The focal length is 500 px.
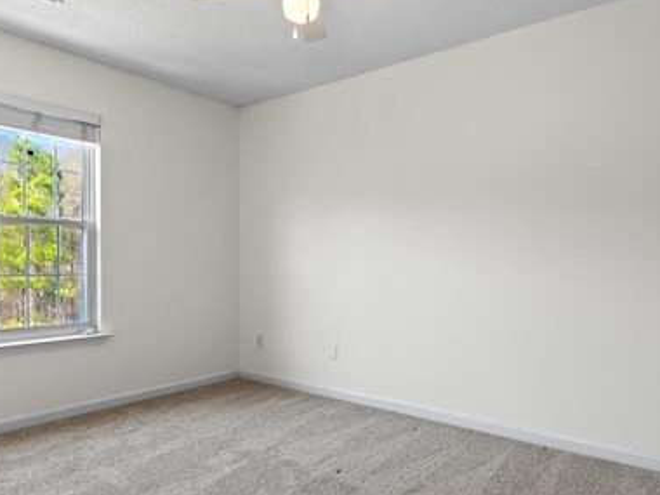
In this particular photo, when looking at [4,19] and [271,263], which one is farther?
[271,263]

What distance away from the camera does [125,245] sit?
3849 mm

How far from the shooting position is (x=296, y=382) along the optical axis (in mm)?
4310

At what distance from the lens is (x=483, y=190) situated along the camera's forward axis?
3415mm

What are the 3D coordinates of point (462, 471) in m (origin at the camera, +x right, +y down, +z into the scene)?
(0.72, 1.22, 2.69)

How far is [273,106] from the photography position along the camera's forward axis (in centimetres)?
458

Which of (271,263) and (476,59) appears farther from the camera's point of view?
(271,263)

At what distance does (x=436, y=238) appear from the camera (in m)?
3.60

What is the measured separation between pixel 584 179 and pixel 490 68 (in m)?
0.97

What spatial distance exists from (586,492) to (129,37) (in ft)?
12.3

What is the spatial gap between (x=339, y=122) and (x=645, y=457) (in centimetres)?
306

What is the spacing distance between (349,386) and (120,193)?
7.74 feet

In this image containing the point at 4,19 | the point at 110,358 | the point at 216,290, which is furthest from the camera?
the point at 216,290

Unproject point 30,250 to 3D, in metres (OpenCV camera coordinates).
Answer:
(-2.09, 0.03, 3.39)

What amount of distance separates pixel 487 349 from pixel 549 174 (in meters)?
1.18

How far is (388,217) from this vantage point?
12.6ft

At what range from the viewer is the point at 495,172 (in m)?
3.37

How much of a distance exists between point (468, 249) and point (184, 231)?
2351 mm

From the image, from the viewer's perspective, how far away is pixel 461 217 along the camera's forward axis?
3.50 meters

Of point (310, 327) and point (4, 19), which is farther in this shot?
point (310, 327)

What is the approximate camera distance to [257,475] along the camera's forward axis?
2.59m

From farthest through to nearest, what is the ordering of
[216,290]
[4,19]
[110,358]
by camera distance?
[216,290], [110,358], [4,19]

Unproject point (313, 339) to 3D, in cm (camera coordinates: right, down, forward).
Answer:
(-15, 80, 423)
